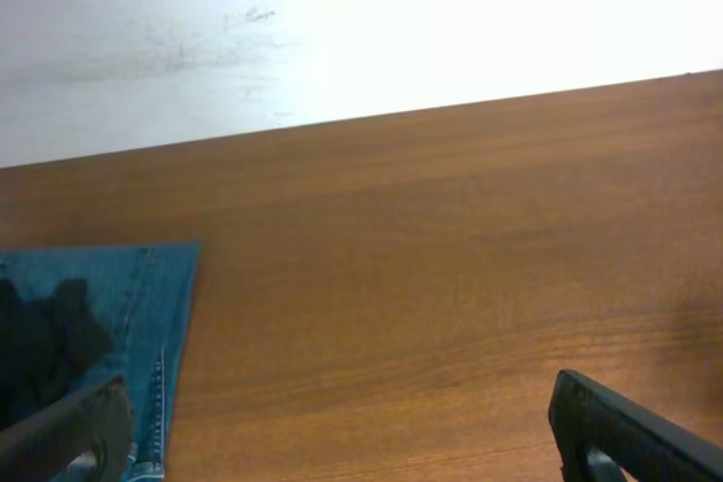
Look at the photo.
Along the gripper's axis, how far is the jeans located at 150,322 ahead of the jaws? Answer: 11.2 in.
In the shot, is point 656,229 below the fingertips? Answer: No.
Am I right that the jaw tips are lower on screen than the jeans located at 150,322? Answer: Yes.
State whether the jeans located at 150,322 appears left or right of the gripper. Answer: My answer: left.
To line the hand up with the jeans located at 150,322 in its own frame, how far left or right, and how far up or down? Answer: Move 7.7 in left and 7.6 in down.
